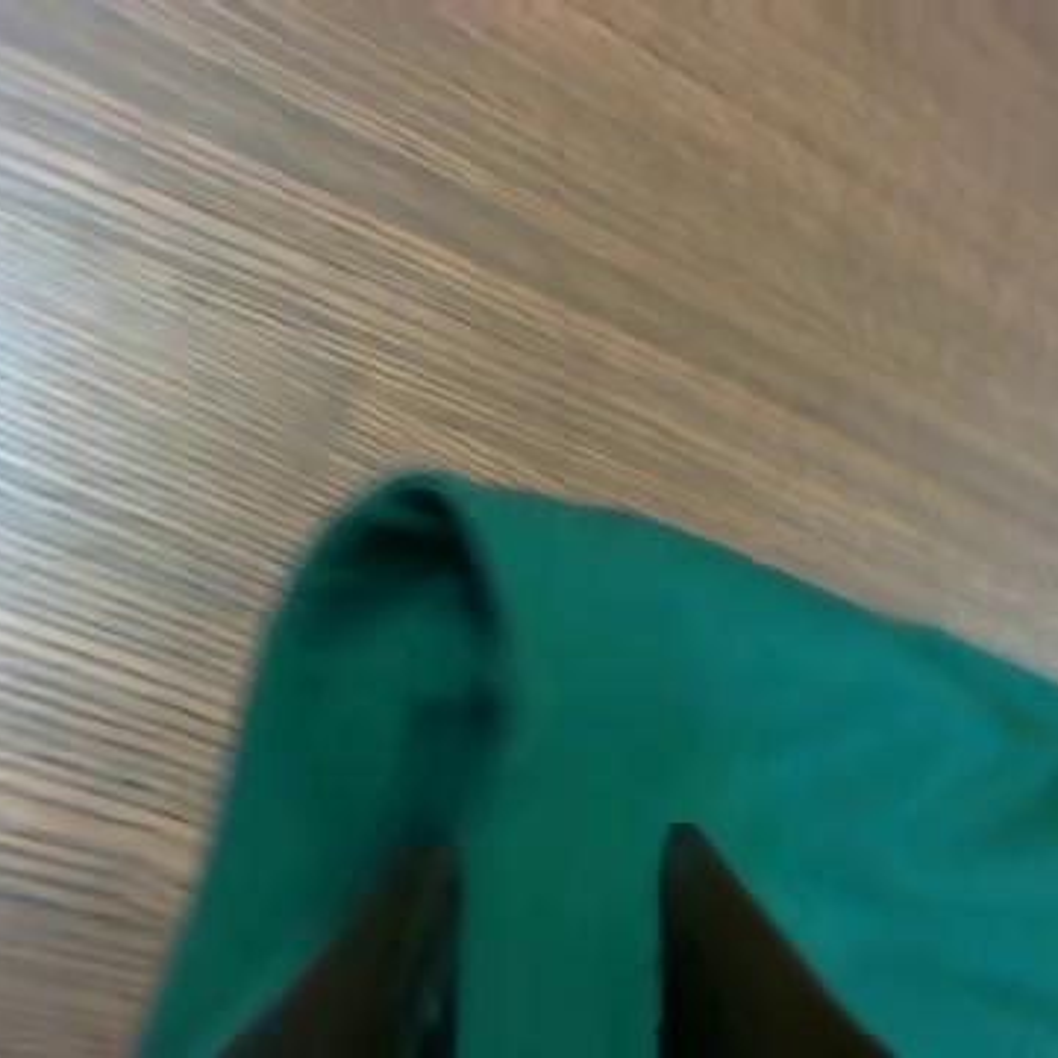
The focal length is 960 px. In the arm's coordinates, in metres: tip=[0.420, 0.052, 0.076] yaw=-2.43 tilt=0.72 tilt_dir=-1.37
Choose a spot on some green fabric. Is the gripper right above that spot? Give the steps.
Green fabric: pixel (645, 700)
Where the gripper would land: (371, 781)
Gap right in the picture ~ 0.054 m
Gap up in the picture ~ 0.015 m
Picture right, in the arm's axes = (cos(yaw), sin(yaw)) = (cos(-2.43), sin(-2.43)) = (-0.757, -0.653)
Picture up, in the arm's axes = (-sin(yaw), cos(yaw)) = (0.653, -0.757)
Move = gap right * picture right + gap up * picture up = 0.054 * (-0.757, -0.653) + 0.015 * (0.653, -0.757) = (-0.031, -0.047) m
Goal = tip + move = (0.420, 0.052) + (-0.031, -0.047) = (0.389, 0.005) m
Distance to move = sqrt((-0.031)**2 + (-0.047)**2) = 0.056 m
Lined up (within 0.02 m)? 0.056 >= 0.02, so no
